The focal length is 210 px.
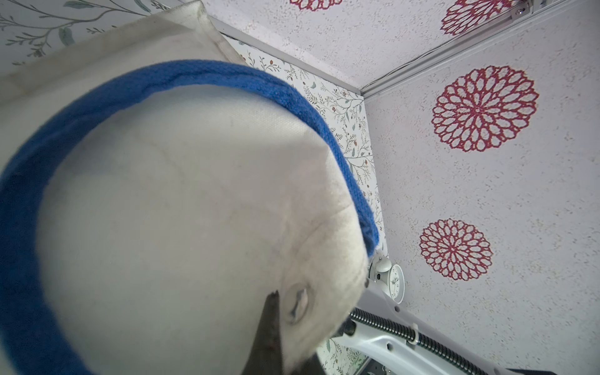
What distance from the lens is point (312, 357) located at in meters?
0.063

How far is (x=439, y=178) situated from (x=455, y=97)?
21.9 centimetres

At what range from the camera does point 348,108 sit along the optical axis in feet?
2.081

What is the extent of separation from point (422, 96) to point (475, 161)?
23.5cm

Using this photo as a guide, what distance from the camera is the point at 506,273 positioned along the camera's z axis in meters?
0.537

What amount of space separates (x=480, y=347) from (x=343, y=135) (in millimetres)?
676

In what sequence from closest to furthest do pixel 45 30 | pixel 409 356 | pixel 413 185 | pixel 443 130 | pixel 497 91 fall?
pixel 409 356, pixel 45 30, pixel 497 91, pixel 443 130, pixel 413 185

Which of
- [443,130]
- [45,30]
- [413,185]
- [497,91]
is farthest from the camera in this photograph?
[413,185]

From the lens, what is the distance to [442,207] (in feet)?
2.085

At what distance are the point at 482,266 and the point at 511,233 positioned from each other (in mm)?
111

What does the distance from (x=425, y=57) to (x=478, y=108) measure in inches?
7.88

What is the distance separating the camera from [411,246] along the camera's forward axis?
70.9 centimetres

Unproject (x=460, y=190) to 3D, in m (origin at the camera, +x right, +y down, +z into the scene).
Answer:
(0.502, 0.011, 0.599)

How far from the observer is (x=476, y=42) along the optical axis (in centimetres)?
53.5

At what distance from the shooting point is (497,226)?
54.4cm

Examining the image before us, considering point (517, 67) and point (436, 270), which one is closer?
point (517, 67)

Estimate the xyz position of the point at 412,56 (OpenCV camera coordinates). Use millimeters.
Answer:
(374, -357, 614)

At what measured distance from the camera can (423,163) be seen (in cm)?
66.8

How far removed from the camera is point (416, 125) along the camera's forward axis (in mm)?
674

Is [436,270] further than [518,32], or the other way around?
[436,270]

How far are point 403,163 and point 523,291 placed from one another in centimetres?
41.6

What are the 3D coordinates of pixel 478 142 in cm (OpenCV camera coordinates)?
(52.3, -11.0, 56.4)

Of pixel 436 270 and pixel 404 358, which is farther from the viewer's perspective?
pixel 436 270
